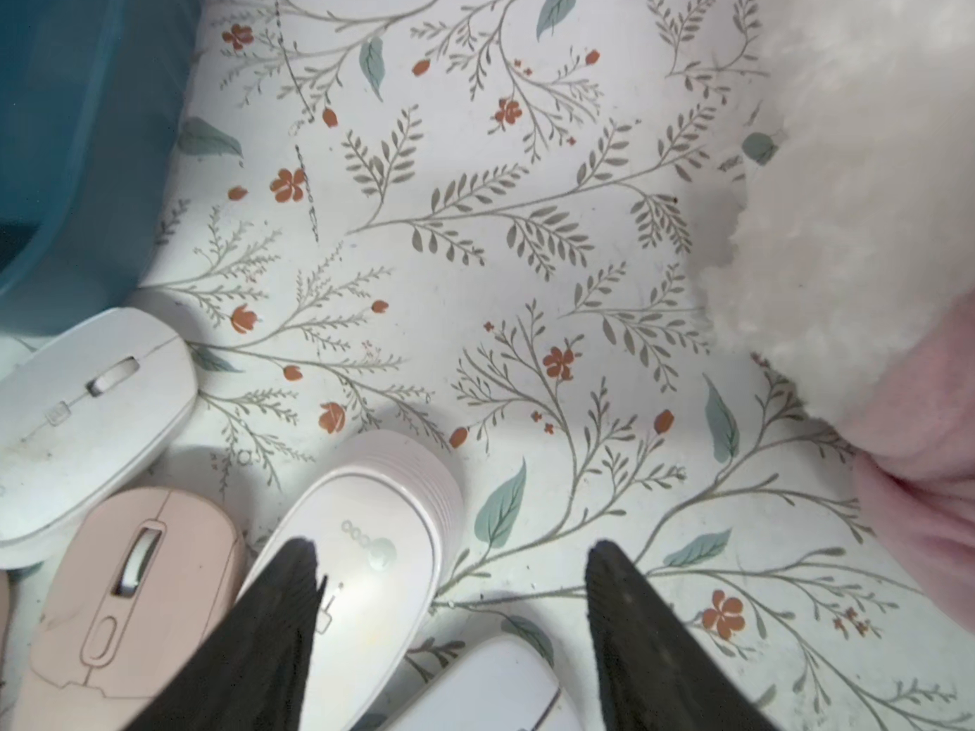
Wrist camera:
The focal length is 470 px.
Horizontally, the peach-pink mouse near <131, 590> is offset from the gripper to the left.
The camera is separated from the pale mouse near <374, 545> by 158 mm.
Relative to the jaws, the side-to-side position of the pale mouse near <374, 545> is 26 mm to the left.
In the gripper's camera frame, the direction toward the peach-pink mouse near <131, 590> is down.
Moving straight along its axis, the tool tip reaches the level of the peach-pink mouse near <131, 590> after 35 mm.
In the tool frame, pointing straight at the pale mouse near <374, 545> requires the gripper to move down.
